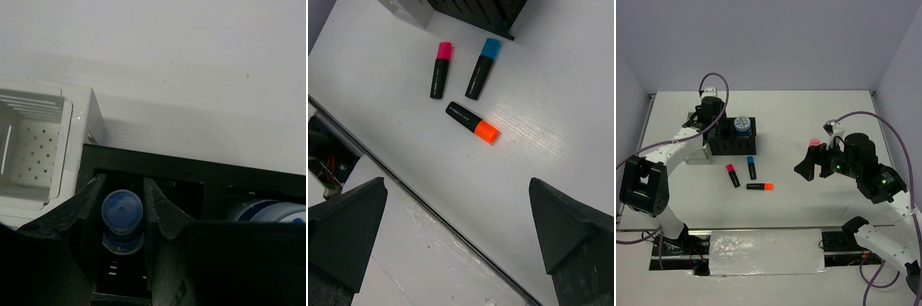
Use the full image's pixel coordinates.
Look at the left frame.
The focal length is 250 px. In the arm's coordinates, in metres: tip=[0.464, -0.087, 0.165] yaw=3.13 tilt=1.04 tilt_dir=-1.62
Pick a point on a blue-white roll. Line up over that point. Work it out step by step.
Blue-white roll: at (287, 213)
Going straight down, the gripper lands at: (123, 185)
Error right in the image ≈ 0.090 m
Error up in the image ≈ -0.017 m
Image right, in the arm's axes = (cos(yaw), sin(yaw)) = (cos(3.13), sin(3.13)) = (-1.000, 0.012)
Image up, in the arm's axes = (-sin(yaw), cos(yaw)) = (-0.012, -1.000)
Move = error right · image right + error up · image up = 0.090 · (-1.000, 0.012) + (-0.017) · (-0.012, -1.000) = (-0.090, 0.018) m
Target = tip + move = (0.464, -0.087) + (-0.090, 0.018) = (0.374, -0.069) m
Length of the move = √((-0.090)² + 0.018²) = 0.092 m
Lined up to begin with (within 0.02 m)? 0.092 ≥ 0.02, so no
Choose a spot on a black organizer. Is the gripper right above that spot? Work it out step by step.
Black organizer: at (185, 168)
Going straight down, the gripper lands at: (123, 185)
Error right in the image ≈ 0.042 m
Error up in the image ≈ 0.010 m
Image right, in the arm's axes = (cos(yaw), sin(yaw)) = (cos(3.13), sin(3.13)) = (-1.000, 0.012)
Image up, in the arm's axes = (-sin(yaw), cos(yaw)) = (-0.012, -1.000)
Move = error right · image right + error up · image up = 0.042 · (-1.000, 0.012) + 0.010 · (-0.012, -1.000) = (-0.042, -0.009) m
Target = tip + move = (0.464, -0.087) + (-0.042, -0.009) = (0.422, -0.096) m
Length of the move = √((-0.042)² + (-0.009)²) = 0.043 m
Lined up (within 0.02 m)? 0.043 ≥ 0.02, so no
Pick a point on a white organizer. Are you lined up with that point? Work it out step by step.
White organizer: at (14, 146)
Going straight down, the gripper lands at: (123, 185)
Error right in the image ≈ -0.118 m
Error up in the image ≈ 0.043 m
Image right, in the arm's axes = (cos(yaw), sin(yaw)) = (cos(3.13), sin(3.13)) = (-1.000, 0.012)
Image up, in the arm's axes = (-sin(yaw), cos(yaw)) = (-0.012, -1.000)
Move = error right · image right + error up · image up = -0.118 · (-1.000, 0.012) + 0.043 · (-0.012, -1.000) = (0.117, -0.044) m
Target = tip + move = (0.464, -0.087) + (0.117, -0.044) = (0.581, -0.131) m
Length of the move = √(0.117² + (-0.044)²) = 0.125 m
Lined up (within 0.02 m)? 0.125 ≥ 0.02, so no
